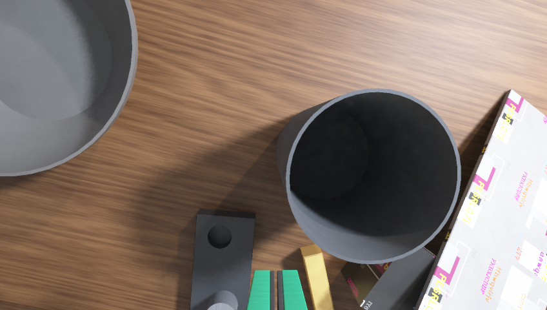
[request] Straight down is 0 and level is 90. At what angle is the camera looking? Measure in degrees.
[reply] 6°
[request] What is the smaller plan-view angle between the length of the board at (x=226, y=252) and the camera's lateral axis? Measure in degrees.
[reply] 85°
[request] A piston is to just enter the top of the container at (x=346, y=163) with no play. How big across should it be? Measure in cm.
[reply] 7 centimeters
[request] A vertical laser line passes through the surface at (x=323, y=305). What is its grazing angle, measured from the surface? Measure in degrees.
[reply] 90°
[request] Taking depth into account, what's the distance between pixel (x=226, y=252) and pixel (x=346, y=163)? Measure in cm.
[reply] 10 centimeters
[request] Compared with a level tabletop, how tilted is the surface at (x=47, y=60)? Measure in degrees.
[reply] 0°
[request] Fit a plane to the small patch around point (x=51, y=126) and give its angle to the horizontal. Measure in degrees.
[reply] 41°
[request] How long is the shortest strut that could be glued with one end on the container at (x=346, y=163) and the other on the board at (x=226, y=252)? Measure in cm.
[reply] 3 centimeters
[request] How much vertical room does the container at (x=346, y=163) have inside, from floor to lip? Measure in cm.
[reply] 10 centimeters
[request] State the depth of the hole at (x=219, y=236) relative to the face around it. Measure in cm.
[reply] 1 centimeter
